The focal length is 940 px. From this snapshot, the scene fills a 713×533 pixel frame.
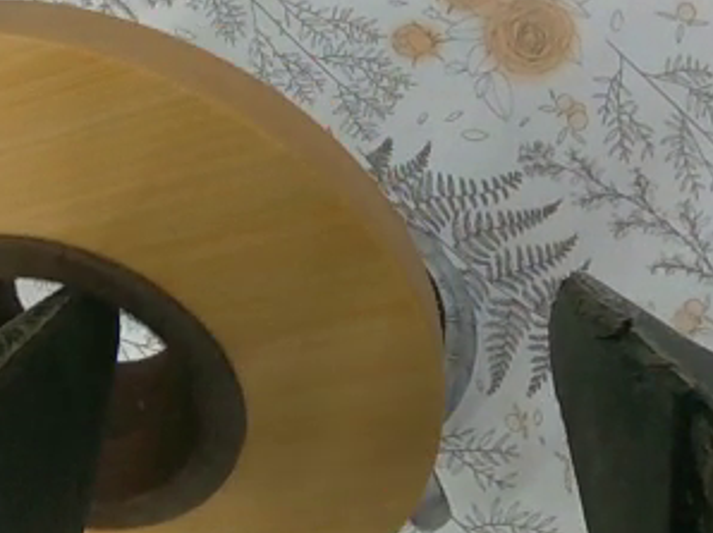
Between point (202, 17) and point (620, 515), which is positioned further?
point (202, 17)

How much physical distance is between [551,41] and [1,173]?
0.37 meters

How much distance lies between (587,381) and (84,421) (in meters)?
0.07

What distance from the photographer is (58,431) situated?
121 mm

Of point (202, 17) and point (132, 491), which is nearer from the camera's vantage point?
point (132, 491)

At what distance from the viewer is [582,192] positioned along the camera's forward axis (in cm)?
44.1

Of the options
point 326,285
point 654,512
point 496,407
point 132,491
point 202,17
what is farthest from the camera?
point 202,17

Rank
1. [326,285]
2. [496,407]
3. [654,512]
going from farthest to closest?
[496,407], [326,285], [654,512]

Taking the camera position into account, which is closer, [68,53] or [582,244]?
[68,53]

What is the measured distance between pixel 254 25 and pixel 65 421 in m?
0.36

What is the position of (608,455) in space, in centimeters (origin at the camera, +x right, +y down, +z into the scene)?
(3.2, 2.4, 12.3)

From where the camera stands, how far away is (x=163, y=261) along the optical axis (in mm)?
128

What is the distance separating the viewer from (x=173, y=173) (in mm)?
120

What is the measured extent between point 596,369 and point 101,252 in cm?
6.9

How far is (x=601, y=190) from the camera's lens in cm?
44.1

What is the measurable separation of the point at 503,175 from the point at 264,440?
316 millimetres

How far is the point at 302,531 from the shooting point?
6.28 inches

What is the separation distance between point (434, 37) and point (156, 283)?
0.35 meters

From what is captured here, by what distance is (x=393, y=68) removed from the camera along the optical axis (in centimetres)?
45.3

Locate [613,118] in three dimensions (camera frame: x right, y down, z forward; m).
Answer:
(0.123, -0.071, 0.445)

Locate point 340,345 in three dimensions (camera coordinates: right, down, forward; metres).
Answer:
(-0.002, 0.011, 0.138)

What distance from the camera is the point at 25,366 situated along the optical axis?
0.11 m

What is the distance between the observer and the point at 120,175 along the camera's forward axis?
12.0cm
